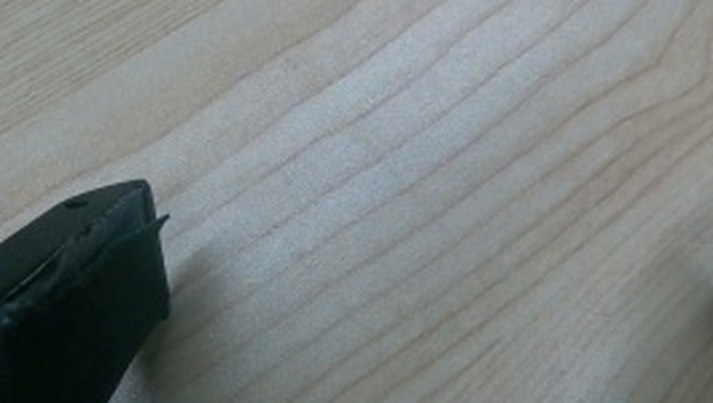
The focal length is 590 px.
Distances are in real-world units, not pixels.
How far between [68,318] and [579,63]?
9.5 centimetres

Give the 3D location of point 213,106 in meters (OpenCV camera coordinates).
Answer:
(-0.026, -0.018, 0.111)

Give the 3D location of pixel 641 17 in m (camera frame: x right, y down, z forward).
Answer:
(0.057, -0.037, 0.113)

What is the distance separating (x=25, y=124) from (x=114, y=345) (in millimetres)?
58

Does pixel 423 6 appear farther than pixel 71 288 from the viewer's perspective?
Yes

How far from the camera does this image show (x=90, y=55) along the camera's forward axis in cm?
11.7

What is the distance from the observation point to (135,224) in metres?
0.08

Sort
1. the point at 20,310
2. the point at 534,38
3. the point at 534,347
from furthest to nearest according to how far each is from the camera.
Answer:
the point at 534,38, the point at 534,347, the point at 20,310

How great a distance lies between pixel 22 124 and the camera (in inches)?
4.42

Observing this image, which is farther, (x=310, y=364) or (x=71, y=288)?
(x=310, y=364)

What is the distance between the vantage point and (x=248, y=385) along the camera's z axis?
9.3cm

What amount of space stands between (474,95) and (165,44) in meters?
0.06

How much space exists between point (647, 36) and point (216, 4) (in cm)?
8.6

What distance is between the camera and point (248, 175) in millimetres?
106

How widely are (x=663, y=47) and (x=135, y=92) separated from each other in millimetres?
102

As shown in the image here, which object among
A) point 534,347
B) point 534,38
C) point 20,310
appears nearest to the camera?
point 20,310

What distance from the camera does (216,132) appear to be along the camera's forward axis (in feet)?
0.36

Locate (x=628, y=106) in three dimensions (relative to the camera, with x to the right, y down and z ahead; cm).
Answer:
(5.1, -1.8, 10.6)

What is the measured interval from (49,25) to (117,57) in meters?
0.02

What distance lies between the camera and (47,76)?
116mm

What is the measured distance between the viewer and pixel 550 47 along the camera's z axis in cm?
11.2

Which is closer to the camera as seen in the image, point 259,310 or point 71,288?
point 71,288

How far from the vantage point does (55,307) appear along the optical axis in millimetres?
64
